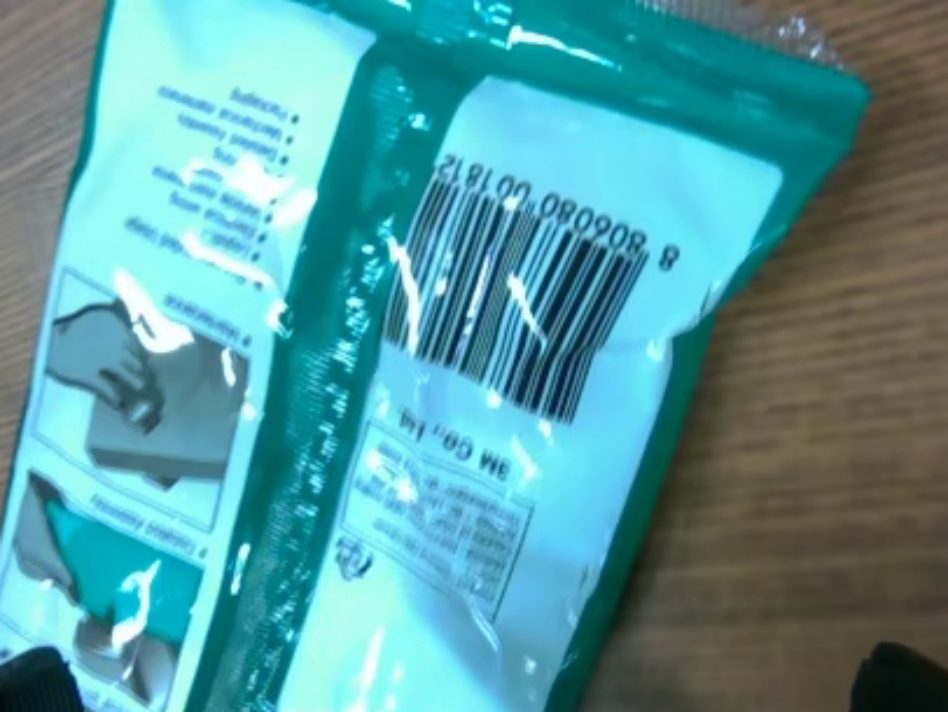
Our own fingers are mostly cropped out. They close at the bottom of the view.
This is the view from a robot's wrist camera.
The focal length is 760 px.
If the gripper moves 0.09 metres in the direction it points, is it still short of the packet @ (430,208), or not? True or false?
false
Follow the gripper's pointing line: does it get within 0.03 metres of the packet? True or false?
false
